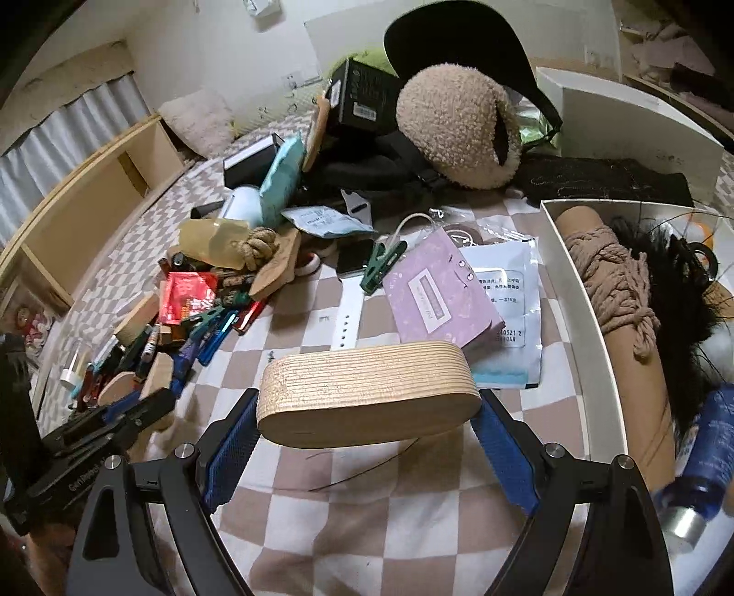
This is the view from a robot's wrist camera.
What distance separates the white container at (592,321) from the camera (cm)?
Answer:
11.6 cm
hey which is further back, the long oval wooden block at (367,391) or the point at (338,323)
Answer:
the point at (338,323)
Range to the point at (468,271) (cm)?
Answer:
17.1 cm
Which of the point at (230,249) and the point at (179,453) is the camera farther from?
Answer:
the point at (230,249)
